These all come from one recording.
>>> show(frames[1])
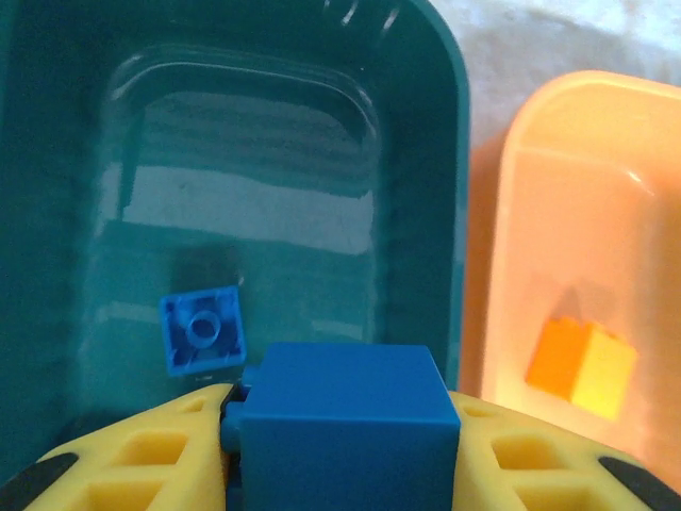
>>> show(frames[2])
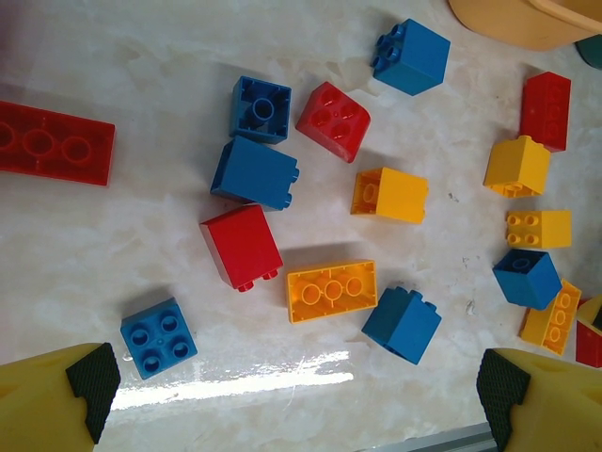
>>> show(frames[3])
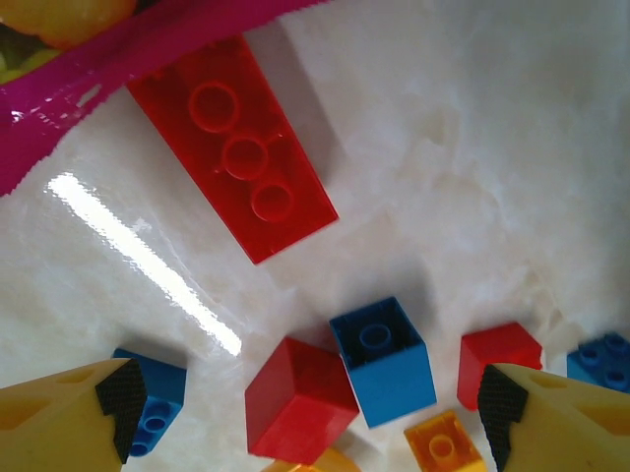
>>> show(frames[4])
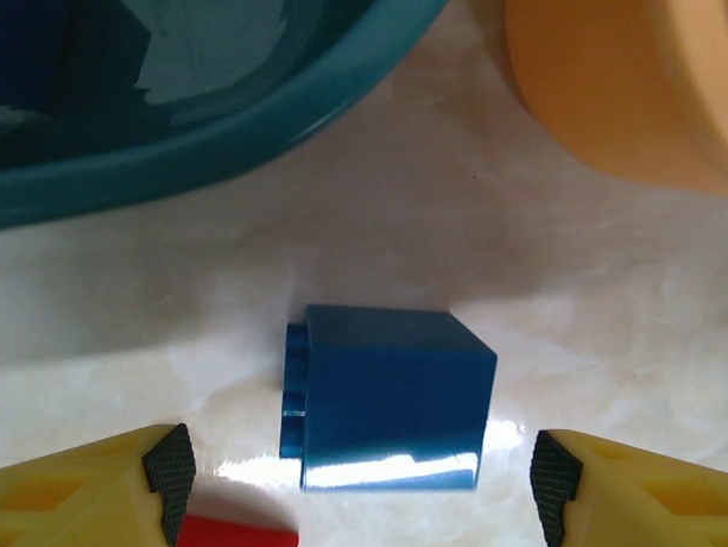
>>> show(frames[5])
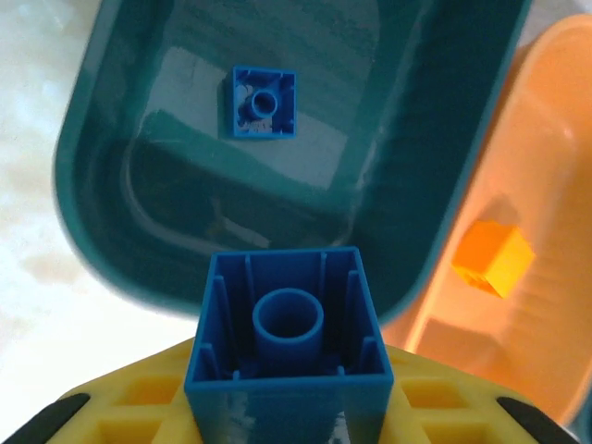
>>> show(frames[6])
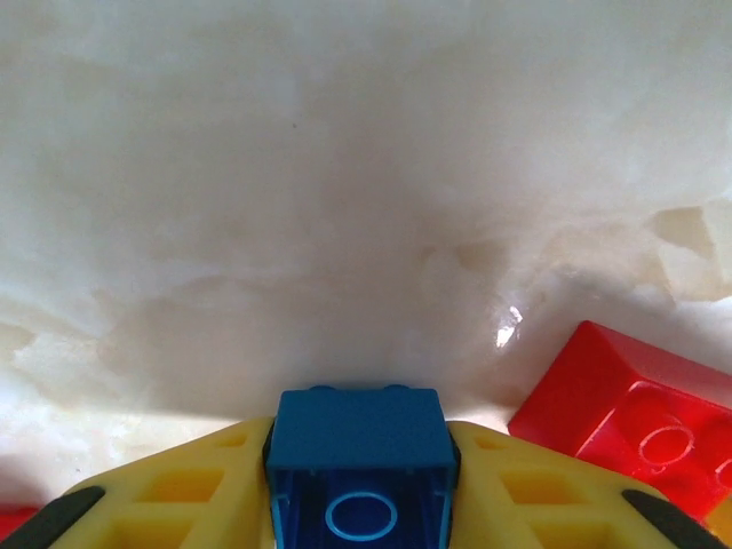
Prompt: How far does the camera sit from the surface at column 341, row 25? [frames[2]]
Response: 26.2 cm

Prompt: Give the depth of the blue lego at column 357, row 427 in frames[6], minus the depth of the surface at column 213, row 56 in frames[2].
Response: -14.4 cm

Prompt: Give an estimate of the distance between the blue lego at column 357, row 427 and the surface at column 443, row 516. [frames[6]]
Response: 2.2 cm

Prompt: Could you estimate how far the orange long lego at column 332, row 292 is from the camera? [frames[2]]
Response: 24.3 cm

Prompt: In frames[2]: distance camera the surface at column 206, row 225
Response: 20.2 cm

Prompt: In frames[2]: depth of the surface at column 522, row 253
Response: 32.0 cm

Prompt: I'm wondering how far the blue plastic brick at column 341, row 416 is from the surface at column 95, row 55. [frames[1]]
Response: 18.4 cm

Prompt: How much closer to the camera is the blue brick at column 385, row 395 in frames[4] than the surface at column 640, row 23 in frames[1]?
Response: 17.1 cm

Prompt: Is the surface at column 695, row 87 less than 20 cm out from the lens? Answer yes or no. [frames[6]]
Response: Yes

